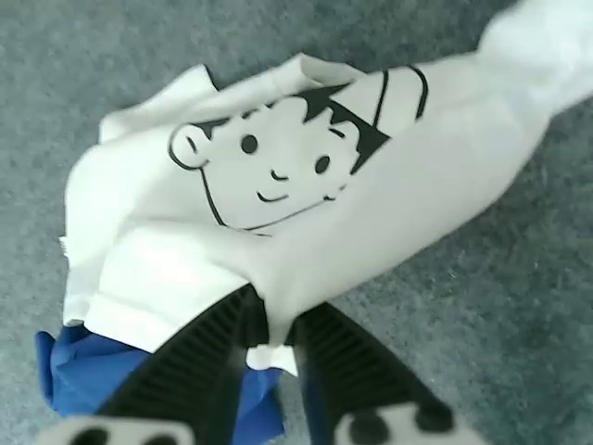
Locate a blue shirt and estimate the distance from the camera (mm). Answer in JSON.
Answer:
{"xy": [82, 370], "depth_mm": 211}

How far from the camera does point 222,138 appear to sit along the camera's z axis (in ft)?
0.793

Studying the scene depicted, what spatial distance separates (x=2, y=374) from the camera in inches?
13.03

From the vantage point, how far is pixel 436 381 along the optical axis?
26.1 cm

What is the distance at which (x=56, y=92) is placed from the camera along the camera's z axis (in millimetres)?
293

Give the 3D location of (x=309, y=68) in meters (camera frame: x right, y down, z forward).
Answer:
(0.008, -0.093, 0.250)

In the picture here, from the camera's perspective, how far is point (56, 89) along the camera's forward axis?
29.2 cm

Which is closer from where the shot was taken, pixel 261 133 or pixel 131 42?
pixel 261 133

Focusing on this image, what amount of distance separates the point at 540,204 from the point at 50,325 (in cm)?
34.4

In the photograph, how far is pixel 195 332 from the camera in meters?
0.104

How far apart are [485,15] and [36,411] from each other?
1.365 ft

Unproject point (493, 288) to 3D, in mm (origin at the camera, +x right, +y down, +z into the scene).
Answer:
(117, 38, 248)

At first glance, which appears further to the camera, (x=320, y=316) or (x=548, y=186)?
(x=548, y=186)

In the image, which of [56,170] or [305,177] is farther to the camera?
[56,170]

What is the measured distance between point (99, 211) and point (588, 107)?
28.2 centimetres

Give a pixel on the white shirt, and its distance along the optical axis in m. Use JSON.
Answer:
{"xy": [278, 186], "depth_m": 0.229}

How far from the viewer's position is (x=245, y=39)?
0.261 m

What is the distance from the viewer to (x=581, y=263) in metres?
0.237

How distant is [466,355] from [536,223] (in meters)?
0.088
